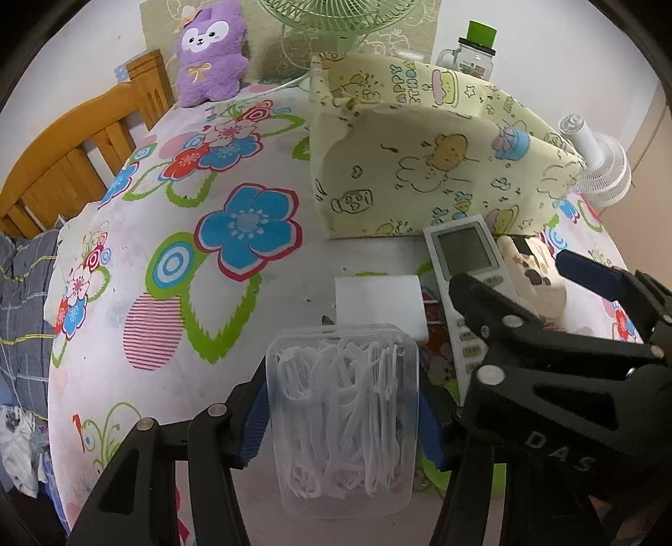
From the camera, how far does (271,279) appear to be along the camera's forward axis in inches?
6.25

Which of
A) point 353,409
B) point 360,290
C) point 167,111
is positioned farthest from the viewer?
point 167,111

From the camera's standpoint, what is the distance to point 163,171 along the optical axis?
21.7 cm

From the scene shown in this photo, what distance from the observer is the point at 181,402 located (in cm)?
12.0

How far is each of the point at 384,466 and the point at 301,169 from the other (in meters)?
0.225

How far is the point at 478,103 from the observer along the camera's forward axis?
0.627 ft

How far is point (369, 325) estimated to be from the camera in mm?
108

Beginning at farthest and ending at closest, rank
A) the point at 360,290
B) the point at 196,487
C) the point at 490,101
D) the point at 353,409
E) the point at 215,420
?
1. the point at 490,101
2. the point at 360,290
3. the point at 353,409
4. the point at 215,420
5. the point at 196,487

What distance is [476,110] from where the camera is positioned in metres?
0.199

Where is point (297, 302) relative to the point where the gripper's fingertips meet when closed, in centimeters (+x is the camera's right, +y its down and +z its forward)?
(-2.4, -3.0, 2.2)

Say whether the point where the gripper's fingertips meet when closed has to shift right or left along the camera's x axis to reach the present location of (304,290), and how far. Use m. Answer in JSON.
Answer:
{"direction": "left", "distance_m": 0.021}

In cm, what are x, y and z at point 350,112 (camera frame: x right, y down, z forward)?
(0.4, -7.3, 8.5)

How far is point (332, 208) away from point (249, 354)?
0.096m

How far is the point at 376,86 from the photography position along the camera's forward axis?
183mm

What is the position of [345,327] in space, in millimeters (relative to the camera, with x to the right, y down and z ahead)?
(2, 14, 104)

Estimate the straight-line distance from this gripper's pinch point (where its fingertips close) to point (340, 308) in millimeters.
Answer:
28

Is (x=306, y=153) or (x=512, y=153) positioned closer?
(x=512, y=153)

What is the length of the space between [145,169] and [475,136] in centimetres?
33.7

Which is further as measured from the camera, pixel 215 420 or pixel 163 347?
pixel 163 347

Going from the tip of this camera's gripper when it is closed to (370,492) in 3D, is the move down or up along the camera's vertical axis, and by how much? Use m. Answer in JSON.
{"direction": "down", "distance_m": 0.045}

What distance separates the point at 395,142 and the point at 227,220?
139 millimetres

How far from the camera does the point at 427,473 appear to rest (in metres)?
0.106

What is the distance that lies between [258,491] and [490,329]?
134 millimetres

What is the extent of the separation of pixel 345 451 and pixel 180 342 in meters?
0.117

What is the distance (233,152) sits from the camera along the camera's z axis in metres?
0.228

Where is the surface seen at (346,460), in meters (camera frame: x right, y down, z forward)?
(0.003, 0.064, 0.084)

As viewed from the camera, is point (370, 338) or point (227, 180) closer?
point (370, 338)
